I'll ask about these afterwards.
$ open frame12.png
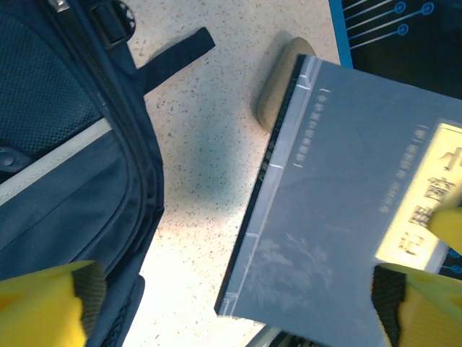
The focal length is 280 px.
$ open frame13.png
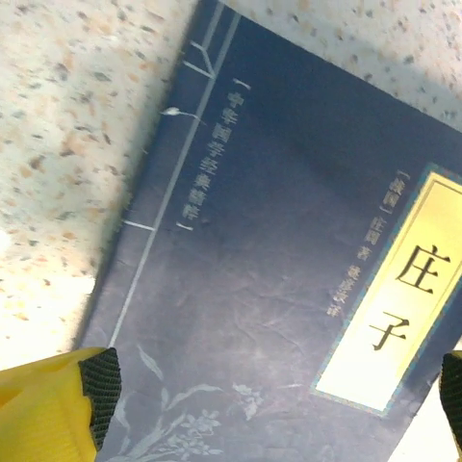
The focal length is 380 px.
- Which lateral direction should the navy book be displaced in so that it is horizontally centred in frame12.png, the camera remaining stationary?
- Left.
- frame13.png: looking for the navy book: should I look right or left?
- Right.
